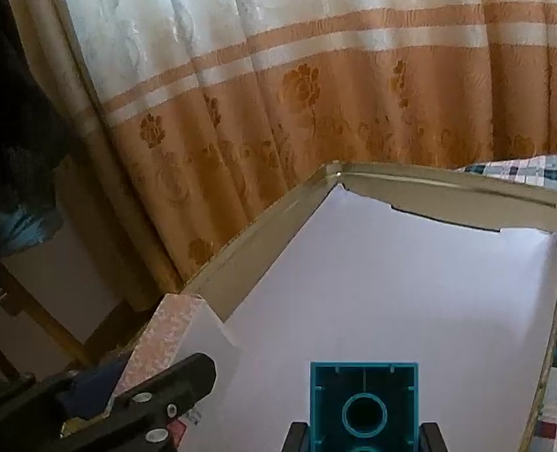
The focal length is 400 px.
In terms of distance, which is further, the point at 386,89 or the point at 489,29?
the point at 386,89

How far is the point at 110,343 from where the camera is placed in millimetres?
1304

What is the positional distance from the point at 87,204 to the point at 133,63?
1.685 feet

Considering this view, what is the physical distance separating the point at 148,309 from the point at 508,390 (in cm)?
136.4

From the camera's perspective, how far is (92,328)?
1327 mm

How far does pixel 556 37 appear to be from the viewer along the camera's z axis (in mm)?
404

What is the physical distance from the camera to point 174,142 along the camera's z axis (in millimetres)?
906

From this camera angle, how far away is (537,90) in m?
0.46

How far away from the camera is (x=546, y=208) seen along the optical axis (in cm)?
23.3

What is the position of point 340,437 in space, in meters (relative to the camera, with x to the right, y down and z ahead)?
(0.017, 0.060, 0.102)

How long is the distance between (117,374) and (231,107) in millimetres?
673

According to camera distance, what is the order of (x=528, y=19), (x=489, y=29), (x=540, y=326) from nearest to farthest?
(x=540, y=326), (x=528, y=19), (x=489, y=29)

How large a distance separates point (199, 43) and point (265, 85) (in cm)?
17.2

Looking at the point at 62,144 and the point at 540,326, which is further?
the point at 62,144

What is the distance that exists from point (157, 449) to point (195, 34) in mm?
750

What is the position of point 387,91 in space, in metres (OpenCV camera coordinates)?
(0.150, -0.207, 0.564)

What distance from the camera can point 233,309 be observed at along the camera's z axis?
0.889 ft

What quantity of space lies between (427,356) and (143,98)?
0.86m

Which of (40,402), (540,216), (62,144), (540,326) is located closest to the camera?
(40,402)

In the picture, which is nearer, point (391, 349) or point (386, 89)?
point (391, 349)

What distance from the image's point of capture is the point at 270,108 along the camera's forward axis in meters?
0.70

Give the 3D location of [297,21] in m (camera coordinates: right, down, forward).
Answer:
(0.015, -0.355, 0.630)

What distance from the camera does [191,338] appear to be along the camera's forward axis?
0.551 ft
